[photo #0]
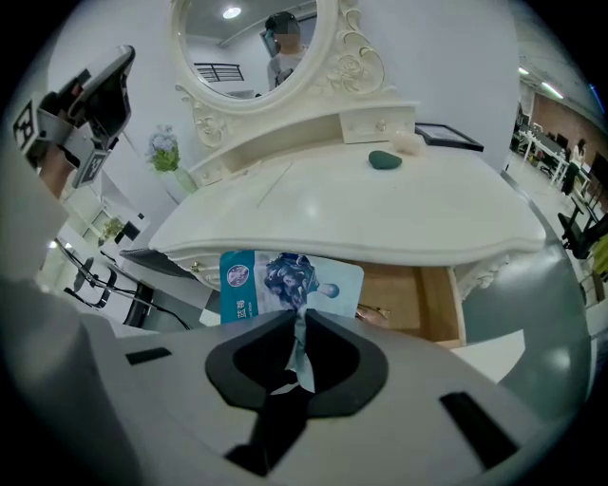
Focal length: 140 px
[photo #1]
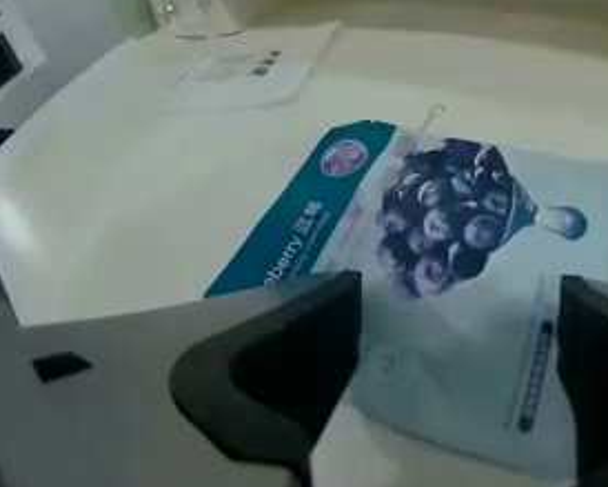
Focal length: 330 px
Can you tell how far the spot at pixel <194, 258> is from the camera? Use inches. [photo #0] 12.8 in
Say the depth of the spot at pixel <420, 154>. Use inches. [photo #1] 6.0 in
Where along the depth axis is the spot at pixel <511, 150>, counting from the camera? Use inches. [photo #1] 5.1 in
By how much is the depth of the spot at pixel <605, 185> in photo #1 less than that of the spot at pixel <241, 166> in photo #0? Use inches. 14.3 in
